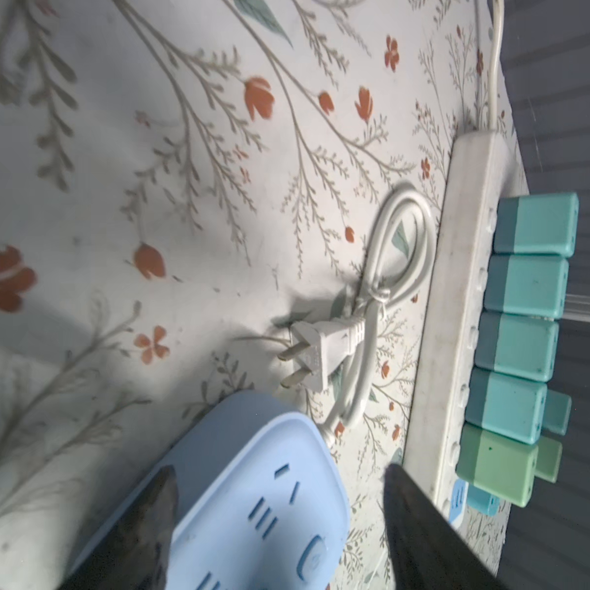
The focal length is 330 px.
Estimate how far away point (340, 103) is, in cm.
16.4
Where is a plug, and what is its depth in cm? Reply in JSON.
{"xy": [327, 340], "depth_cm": 15.2}
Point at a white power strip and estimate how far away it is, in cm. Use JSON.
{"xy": [481, 164], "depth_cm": 24.4}
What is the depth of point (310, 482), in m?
0.134
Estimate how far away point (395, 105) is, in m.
0.198
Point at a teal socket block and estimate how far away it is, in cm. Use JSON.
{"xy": [537, 220], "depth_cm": 24.1}
